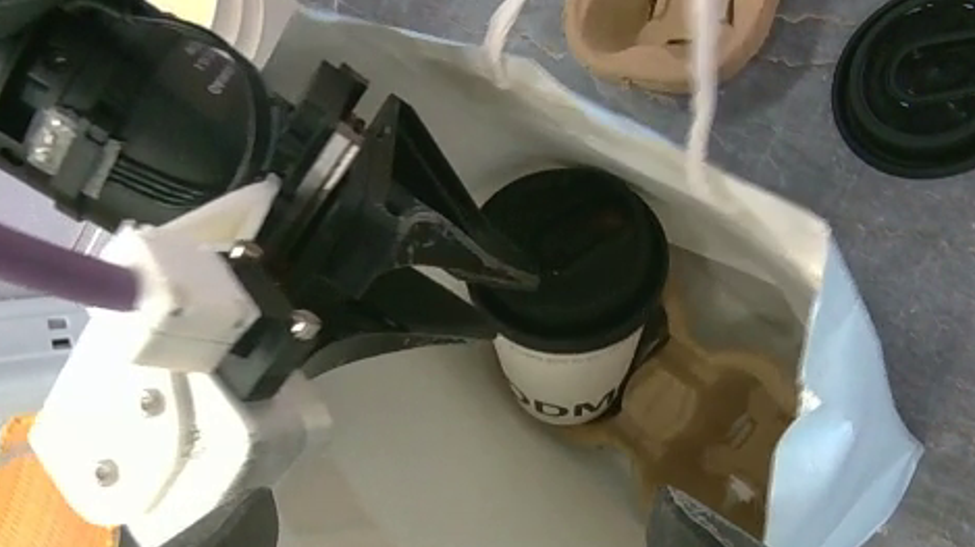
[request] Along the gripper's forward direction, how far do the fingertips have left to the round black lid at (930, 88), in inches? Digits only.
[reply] 10.2
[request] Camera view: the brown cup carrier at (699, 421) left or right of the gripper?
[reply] right
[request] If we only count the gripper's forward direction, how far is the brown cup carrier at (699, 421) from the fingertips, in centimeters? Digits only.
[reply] 16.7
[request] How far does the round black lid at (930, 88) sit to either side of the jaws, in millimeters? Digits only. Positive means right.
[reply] +212
